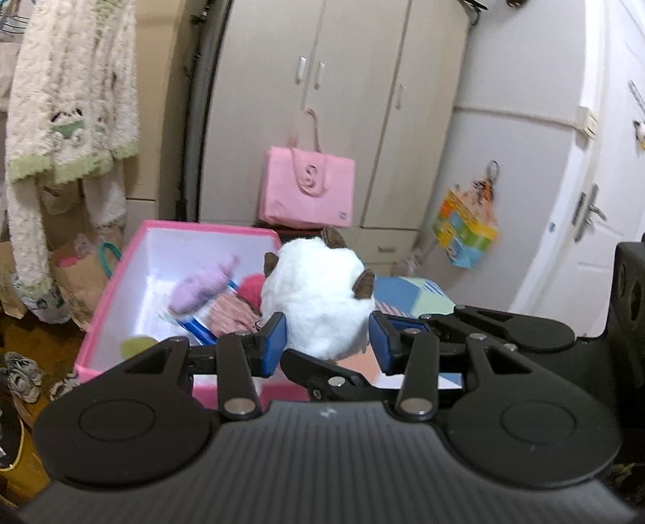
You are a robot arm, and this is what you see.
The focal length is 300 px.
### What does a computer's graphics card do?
It processes and renders images for display on a screen.

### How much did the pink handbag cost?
I can't tell the handbag's price from a photo.

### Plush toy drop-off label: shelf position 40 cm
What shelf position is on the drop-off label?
40 cm

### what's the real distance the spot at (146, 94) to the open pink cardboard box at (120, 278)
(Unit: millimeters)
approximately 946 mm

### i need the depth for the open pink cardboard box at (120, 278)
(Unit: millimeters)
approximately 275 mm

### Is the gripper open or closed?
The gripper is open, with its two jaws apart around the white plush toy.

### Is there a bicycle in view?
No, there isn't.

